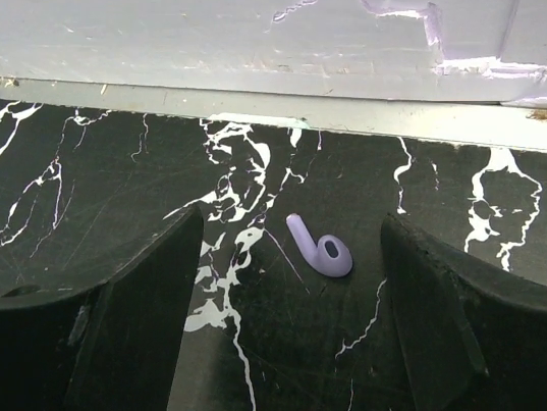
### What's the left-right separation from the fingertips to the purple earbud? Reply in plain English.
About 1.1 centimetres right, I think.

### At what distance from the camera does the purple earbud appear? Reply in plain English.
Maybe 14.7 centimetres.

